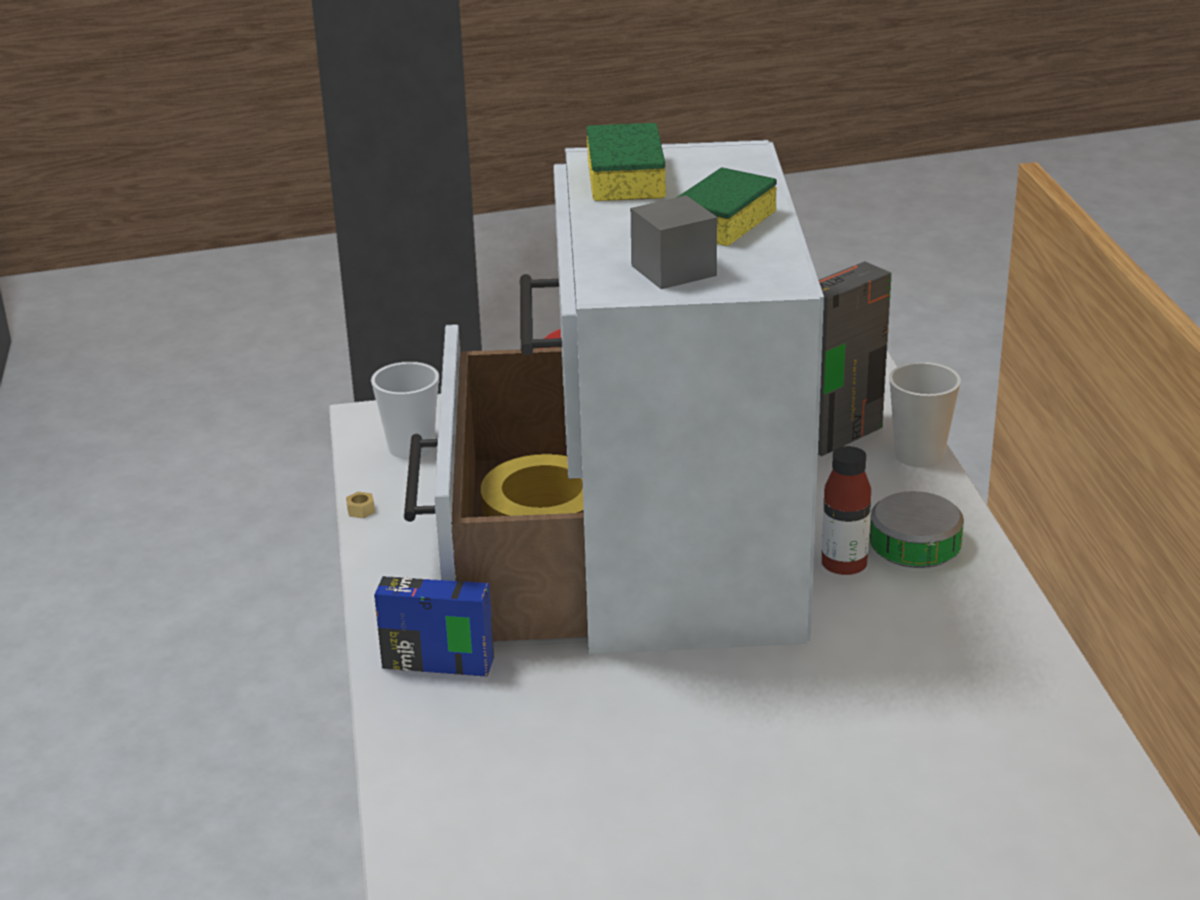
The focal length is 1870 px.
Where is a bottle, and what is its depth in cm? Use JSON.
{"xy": [846, 513], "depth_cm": 166.4}
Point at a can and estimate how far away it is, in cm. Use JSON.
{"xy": [916, 529], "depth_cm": 169.6}
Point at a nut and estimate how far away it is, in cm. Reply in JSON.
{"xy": [360, 504], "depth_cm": 179.9}
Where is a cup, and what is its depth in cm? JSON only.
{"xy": [406, 404], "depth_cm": 185.6}
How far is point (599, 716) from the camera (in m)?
1.531
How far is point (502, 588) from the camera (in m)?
1.584
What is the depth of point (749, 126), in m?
4.695
